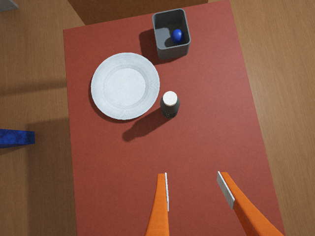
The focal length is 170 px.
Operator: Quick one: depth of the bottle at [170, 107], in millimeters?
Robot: About 377 millimeters.
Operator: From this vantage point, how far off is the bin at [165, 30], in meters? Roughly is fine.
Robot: I'd estimate 0.54 meters.
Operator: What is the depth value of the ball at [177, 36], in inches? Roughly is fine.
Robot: Looks like 19 inches.
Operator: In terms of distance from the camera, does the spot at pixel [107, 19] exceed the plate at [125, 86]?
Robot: yes
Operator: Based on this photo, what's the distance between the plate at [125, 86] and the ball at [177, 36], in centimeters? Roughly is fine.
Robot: About 21 centimeters.
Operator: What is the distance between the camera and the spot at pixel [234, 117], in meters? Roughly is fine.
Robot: Approximately 0.49 meters.
